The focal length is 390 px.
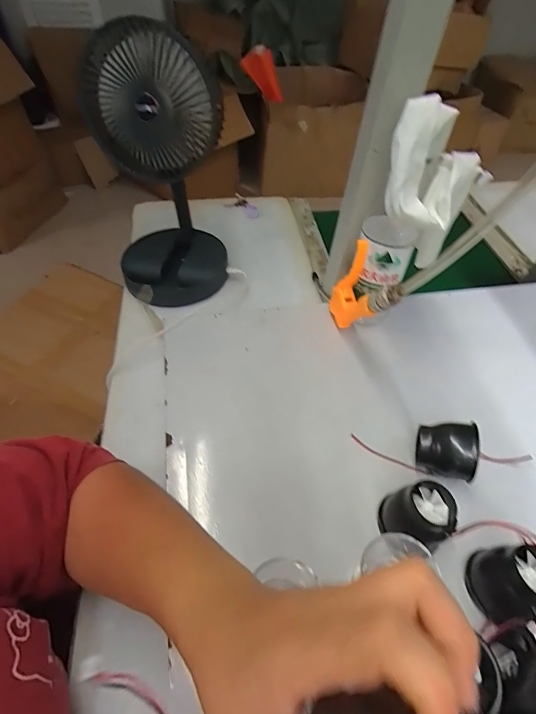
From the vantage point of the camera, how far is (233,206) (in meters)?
0.74

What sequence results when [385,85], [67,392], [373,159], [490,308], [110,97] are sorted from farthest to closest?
[67,392]
[490,308]
[110,97]
[373,159]
[385,85]

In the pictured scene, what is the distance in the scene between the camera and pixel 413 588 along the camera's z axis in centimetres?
16.0

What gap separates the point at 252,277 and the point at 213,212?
0.21m

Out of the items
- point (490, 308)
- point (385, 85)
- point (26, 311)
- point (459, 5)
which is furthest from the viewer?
point (459, 5)

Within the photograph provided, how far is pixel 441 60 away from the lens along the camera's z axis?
1.91 m

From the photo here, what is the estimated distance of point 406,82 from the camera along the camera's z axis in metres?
0.36

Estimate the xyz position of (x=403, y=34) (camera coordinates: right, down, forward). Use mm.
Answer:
(116, -278, 334)

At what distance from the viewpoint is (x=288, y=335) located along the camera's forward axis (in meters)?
0.51

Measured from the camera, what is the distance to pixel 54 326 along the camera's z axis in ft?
2.60

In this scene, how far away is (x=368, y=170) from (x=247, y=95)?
194.8cm

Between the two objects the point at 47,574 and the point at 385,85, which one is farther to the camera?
the point at 385,85

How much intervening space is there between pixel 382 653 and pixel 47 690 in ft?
0.76

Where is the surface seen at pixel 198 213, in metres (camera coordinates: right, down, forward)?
(-0.135, -0.278, 0.751)

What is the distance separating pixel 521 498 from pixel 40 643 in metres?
0.43

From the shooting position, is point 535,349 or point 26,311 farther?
point 26,311

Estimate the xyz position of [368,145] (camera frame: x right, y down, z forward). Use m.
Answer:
(0.106, -0.223, 0.409)

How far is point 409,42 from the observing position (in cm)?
33.9

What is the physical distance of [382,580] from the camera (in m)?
0.17

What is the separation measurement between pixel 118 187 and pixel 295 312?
177.5 centimetres

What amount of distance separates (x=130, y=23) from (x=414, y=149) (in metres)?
0.33

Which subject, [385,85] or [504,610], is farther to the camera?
[385,85]

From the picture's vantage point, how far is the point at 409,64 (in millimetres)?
352
